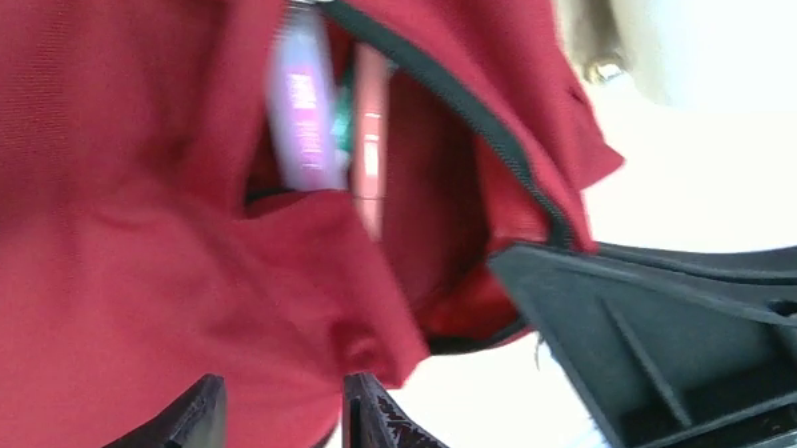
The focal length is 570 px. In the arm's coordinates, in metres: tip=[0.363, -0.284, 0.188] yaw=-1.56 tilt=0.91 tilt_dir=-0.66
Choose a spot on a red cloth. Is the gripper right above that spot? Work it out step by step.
Red cloth: at (16, 263)
Spot straight below the gripper: (129, 313)
Error right in the image ≈ -0.043 m
Error up in the image ≈ 0.024 m
Image right, in the arm's axes = (cos(yaw), sin(yaw)) = (cos(-1.56), sin(-1.56)) = (0.011, -1.000)
Image up, in the arm's axes = (-sin(yaw), cos(yaw)) = (1.000, 0.011)
Move = error right × image right + error up × image up = -0.043 × (0.011, -1.000) + 0.024 × (1.000, 0.011) = (0.024, 0.043) m
Target = tip + move = (0.363, -0.284) + (0.024, 0.043) = (0.387, -0.241) m
Length of the move = √(0.024² + 0.043²) = 0.049 m
Lined up (within 0.02 m)? 0.049 ≥ 0.02, so no
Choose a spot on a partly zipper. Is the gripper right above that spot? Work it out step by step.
Partly zipper: at (361, 27)
Spot straight below the gripper: (129, 313)
Error right in the image ≈ 0.036 m
Error up in the image ≈ 0.097 m
Image right, in the arm's axes = (cos(yaw), sin(yaw)) = (cos(-1.56), sin(-1.56)) = (0.011, -1.000)
Image up, in the arm's axes = (-sin(yaw), cos(yaw)) = (1.000, 0.011)
Move = error right × image right + error up × image up = 0.036 × (0.011, -1.000) + 0.097 × (1.000, 0.011) = (0.097, -0.035) m
Target = tip + move = (0.363, -0.284) + (0.097, -0.035) = (0.460, -0.319) m
Length of the move = √(0.097² + (-0.035)²) = 0.103 m
Lined up (within 0.02 m)? 0.103 ≥ 0.02, so no
